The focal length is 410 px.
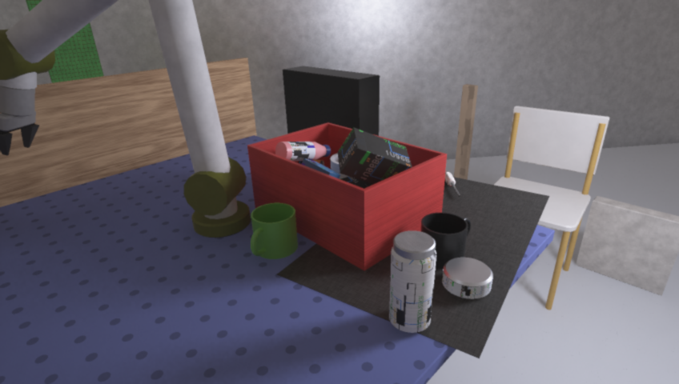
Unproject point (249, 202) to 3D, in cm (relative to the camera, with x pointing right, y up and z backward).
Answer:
(-23.7, -2.8, -107.8)

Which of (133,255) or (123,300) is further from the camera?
(133,255)

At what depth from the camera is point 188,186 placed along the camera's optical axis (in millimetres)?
883

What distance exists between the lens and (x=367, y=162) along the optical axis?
793 mm

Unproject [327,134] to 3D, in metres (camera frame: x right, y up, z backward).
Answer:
(-0.034, 0.160, -1.132)

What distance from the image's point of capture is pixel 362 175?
81.8 cm

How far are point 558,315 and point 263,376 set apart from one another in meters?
1.787

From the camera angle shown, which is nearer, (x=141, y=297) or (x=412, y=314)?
(x=412, y=314)

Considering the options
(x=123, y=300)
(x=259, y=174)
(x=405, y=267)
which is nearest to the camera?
(x=405, y=267)

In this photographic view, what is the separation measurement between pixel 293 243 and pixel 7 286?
545 millimetres

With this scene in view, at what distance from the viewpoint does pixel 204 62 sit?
2.693ft

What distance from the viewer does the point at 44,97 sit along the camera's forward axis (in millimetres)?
1098

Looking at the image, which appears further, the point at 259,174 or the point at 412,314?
the point at 259,174

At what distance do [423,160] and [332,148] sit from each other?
1.000ft

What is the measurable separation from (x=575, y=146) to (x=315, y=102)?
130.1 centimetres

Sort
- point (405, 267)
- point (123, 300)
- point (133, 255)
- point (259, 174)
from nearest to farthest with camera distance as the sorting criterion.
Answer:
point (405, 267) → point (123, 300) → point (133, 255) → point (259, 174)

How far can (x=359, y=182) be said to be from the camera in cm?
98.7

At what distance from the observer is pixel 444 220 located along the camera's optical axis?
84.1 cm

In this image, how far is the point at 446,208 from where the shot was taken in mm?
1017

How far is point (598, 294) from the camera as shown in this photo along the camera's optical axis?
6.708 ft

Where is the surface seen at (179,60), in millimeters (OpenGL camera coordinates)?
(-306, 252, -785)

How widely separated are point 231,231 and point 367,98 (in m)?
1.231

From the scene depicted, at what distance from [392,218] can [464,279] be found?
0.590 ft
